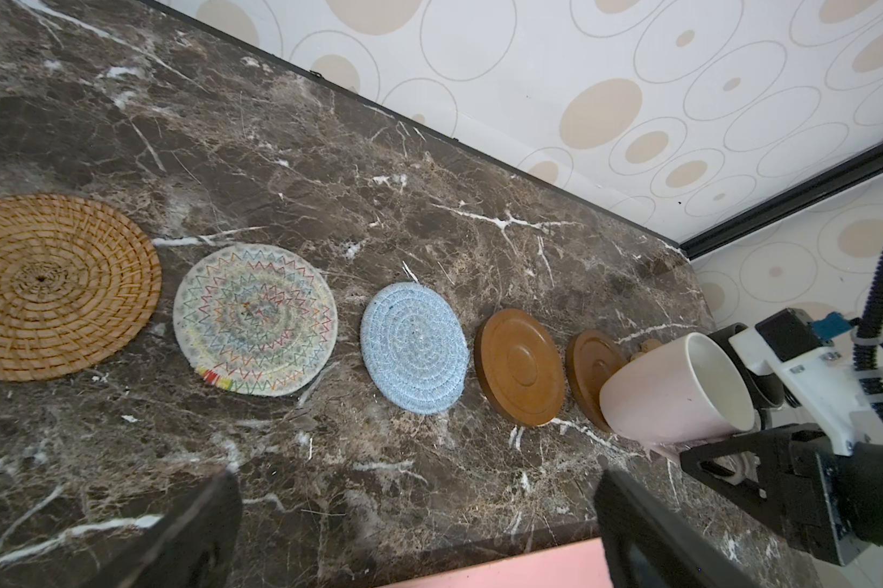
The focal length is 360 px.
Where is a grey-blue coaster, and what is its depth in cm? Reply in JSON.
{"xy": [411, 333], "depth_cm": 31.1}
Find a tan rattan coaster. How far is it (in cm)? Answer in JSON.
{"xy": [34, 275], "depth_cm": 20.3}
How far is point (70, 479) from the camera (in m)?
0.183
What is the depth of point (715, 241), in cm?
71.4
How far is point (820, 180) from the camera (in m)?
0.599
